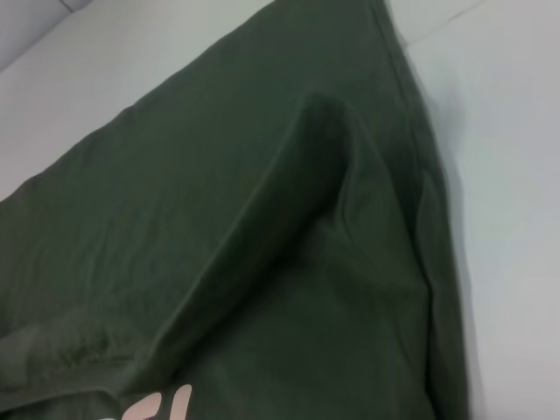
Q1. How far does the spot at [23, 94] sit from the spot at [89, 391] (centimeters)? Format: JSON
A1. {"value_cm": 67.7}

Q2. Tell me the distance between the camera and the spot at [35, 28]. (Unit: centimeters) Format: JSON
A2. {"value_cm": 98.9}

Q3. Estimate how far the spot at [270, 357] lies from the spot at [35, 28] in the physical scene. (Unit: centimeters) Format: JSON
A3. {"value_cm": 94.1}

